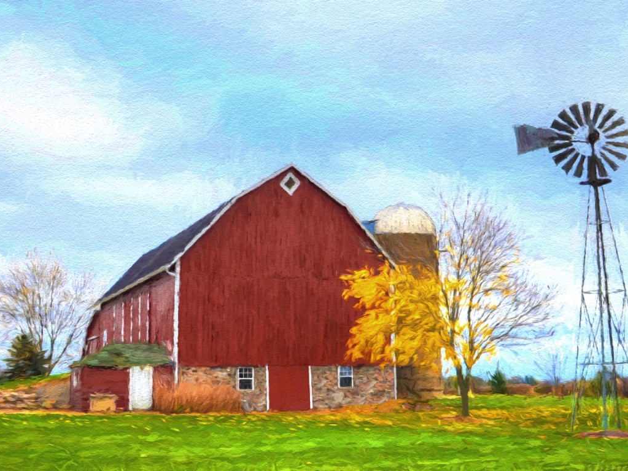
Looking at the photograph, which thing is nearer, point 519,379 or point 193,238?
point 193,238

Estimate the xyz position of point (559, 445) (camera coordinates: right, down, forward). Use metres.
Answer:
(5.40, 4.62, 19.14)

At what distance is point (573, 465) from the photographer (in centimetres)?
1562

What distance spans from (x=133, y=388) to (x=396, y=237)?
45.8 feet

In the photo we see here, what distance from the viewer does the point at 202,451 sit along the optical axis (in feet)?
57.5

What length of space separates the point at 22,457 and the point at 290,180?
1859 centimetres

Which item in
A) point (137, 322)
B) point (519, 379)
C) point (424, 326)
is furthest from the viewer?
point (519, 379)

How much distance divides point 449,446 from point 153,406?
14.4 metres

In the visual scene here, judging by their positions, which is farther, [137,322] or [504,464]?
[137,322]

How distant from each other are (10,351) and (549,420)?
33.1m

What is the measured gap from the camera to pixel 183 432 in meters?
21.8

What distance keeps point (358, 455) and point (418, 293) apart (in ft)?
40.1

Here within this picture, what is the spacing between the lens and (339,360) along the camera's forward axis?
33196mm

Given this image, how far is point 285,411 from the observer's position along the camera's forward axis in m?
31.9

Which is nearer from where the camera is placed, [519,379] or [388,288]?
[388,288]

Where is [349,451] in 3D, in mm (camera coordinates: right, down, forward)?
(729, 4426, 17788)

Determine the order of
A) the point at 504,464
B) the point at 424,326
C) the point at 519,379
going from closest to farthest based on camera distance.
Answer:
the point at 504,464
the point at 424,326
the point at 519,379

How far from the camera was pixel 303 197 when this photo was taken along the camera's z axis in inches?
1313

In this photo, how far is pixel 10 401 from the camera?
33624mm

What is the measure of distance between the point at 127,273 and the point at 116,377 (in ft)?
50.2

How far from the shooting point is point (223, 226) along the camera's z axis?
106ft

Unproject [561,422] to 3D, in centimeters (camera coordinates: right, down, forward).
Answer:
(724, 548, 2548)

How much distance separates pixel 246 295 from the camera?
106ft
